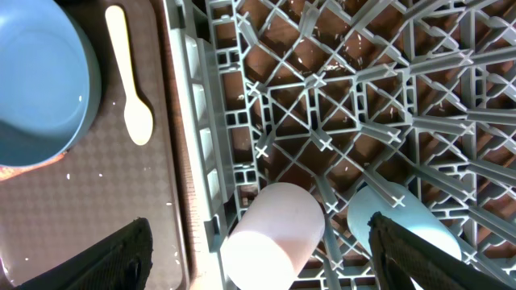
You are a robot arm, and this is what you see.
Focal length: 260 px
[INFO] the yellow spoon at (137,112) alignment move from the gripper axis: 142 mm left; 24 mm down
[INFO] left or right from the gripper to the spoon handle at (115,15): left
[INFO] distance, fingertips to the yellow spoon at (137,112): 268 mm
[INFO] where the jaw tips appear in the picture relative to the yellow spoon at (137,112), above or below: below
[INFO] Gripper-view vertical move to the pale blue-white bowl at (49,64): up
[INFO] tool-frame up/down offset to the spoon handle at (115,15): 81 mm up
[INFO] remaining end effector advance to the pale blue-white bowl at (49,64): 255 mm
